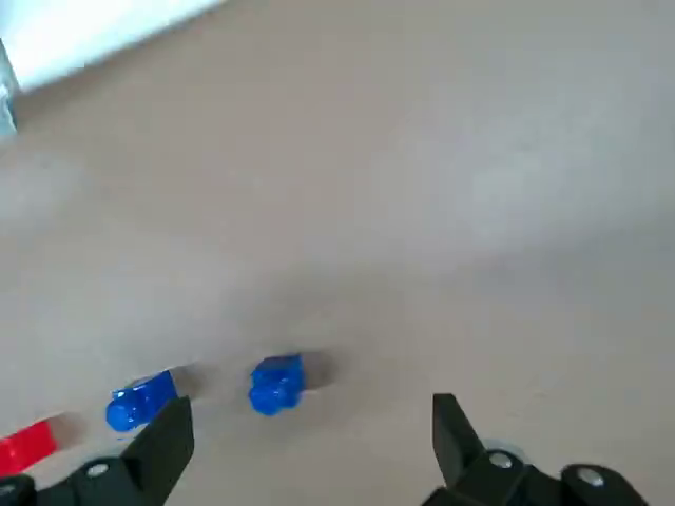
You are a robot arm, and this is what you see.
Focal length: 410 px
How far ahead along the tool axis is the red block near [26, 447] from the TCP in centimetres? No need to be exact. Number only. 20
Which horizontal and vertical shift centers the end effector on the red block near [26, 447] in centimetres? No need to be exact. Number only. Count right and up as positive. -27, -14
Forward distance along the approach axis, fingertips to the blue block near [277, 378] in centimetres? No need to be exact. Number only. 16
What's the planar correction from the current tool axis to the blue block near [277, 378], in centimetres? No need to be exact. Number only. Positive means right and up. -4, -6
